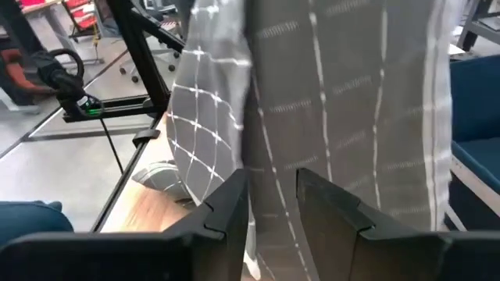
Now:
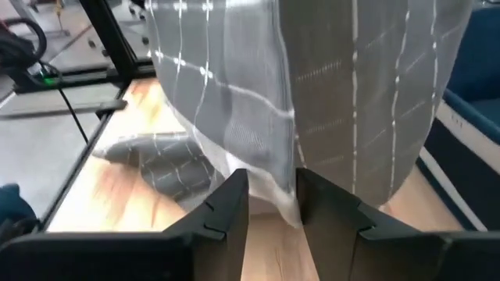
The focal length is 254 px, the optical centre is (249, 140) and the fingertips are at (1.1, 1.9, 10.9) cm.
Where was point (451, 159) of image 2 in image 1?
[464, 206]
